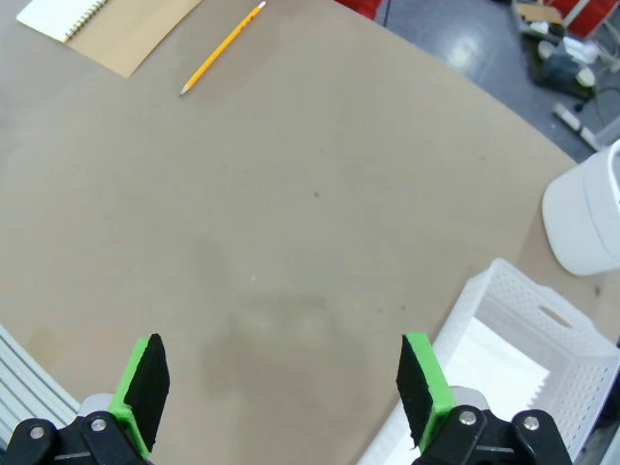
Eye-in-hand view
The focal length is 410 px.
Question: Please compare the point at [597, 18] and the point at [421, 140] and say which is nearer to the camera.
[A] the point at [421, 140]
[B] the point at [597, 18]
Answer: [A]

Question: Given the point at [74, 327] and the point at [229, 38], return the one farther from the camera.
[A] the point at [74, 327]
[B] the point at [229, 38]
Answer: [B]

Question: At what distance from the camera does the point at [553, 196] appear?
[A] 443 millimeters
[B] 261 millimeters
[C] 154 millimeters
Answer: [A]

